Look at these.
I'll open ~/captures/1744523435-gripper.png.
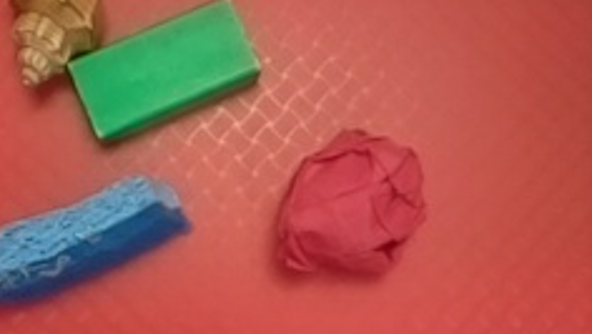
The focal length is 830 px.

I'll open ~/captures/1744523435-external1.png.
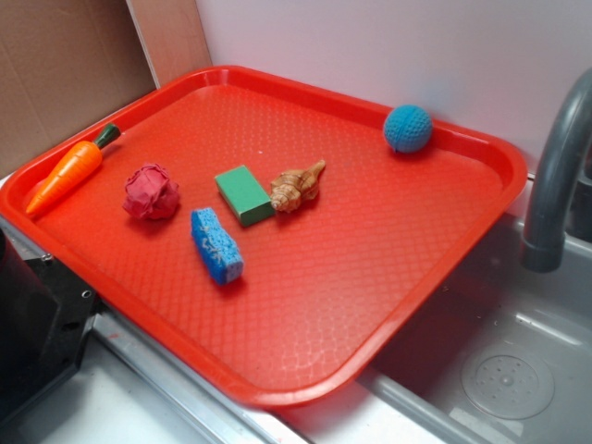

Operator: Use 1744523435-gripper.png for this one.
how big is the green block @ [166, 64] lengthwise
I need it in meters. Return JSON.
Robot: {"result_m": 0.061}
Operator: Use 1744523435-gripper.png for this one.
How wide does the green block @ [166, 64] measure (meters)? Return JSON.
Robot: {"result_m": 0.031}
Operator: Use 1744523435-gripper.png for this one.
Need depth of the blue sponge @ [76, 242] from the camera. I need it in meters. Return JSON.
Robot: {"result_m": 0.266}
